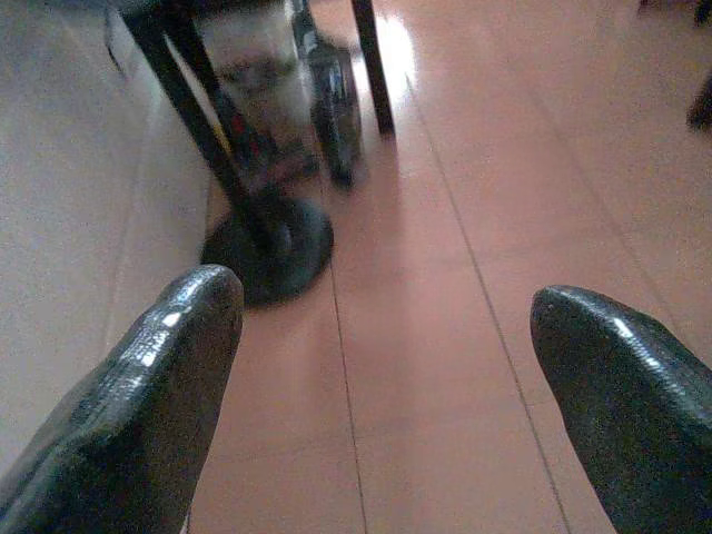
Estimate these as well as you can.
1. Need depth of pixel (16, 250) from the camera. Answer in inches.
About 19.3 in.
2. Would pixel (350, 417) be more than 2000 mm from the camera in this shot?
No.
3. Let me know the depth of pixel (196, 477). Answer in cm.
About 7.7 cm.
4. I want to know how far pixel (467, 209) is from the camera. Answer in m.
About 0.961 m.
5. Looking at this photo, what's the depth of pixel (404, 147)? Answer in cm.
About 109.5 cm.
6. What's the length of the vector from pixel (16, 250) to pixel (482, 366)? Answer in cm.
About 69.7 cm.
